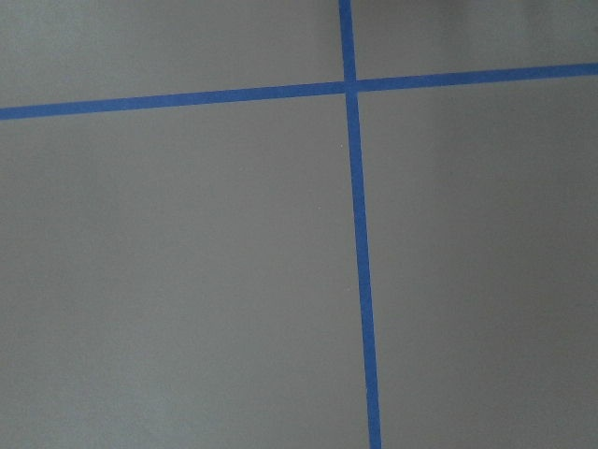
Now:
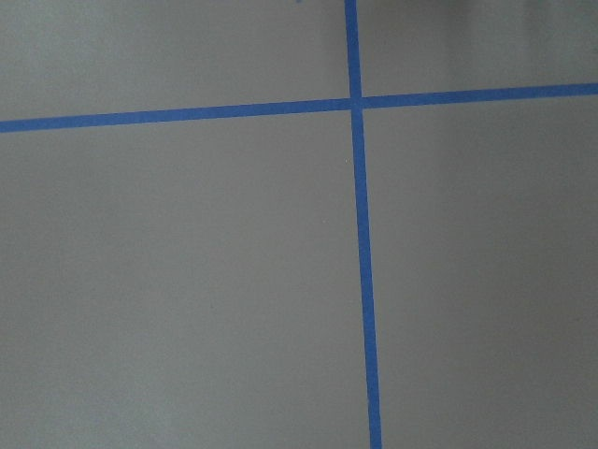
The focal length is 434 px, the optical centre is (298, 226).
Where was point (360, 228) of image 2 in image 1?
[356, 215]
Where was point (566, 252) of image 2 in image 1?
[567, 236]
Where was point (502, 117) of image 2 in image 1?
[500, 99]
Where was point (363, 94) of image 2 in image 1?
[358, 77]
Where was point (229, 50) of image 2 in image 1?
[219, 33]
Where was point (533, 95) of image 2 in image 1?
[532, 76]
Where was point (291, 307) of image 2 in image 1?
[286, 296]
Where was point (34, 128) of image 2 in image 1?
[19, 117]
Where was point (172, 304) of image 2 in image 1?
[165, 295]
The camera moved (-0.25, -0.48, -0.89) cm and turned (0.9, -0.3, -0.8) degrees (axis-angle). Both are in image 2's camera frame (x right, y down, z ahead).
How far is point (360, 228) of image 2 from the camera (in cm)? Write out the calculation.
Same point in image 1: (356, 215)
Lens distortion: small
Without the rotation = (356, 215) rotated by (-0.9, 0.3, 0.8) degrees = (358, 223)
Parallax in y = 223 − 228 = -5 px, too small to triangulate
Depth by eye ≈ 37.6 cm
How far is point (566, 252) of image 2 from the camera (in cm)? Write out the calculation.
Same point in image 1: (567, 236)
Lens distortion: small
Without the rotation = (567, 236) rotated by (-0.9, 0.3, 0.8) degrees = (570, 247)
Parallax in y = 247 − 252 = -5 px, too small to triangulate
Depth by eye ≈ 37.1 cm
